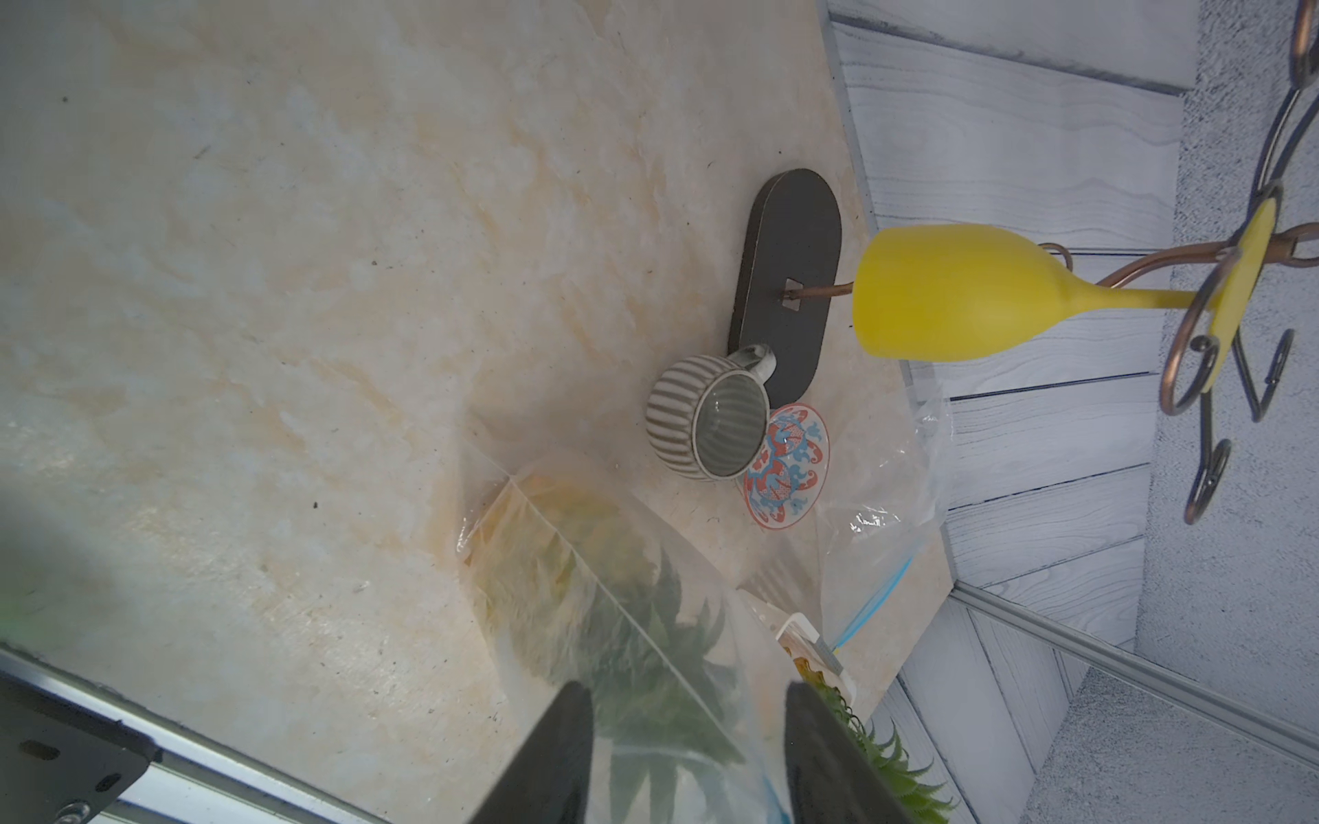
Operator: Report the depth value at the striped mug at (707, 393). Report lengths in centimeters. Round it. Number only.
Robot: 36
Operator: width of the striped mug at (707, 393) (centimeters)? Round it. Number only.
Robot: 11
